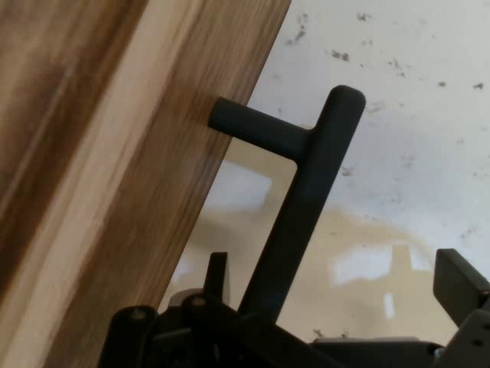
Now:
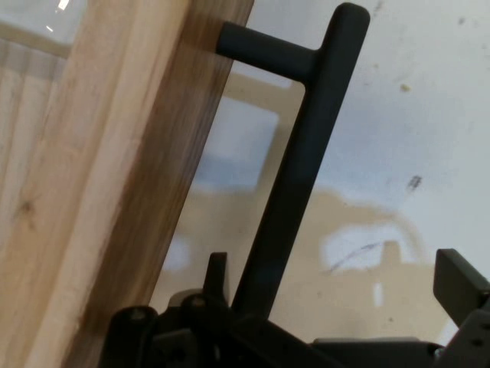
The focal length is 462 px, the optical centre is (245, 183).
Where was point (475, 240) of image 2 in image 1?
out of view
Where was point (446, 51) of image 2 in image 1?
out of view
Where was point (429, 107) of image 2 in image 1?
out of view
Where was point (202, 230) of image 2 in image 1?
out of view
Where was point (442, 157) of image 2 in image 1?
out of view
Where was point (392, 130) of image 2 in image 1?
out of view
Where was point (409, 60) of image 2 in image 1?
out of view
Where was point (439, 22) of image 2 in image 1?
out of view
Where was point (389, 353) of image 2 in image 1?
on the gripper
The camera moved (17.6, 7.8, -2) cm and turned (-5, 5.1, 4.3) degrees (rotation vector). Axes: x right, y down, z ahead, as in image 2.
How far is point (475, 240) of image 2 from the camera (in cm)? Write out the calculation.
In image 1: out of view, so can't triangulate
Depth by eye: about 24.2 cm
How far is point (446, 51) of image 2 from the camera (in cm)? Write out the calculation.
In image 1: out of view, so can't triangulate
Depth by eye: about 25.0 cm
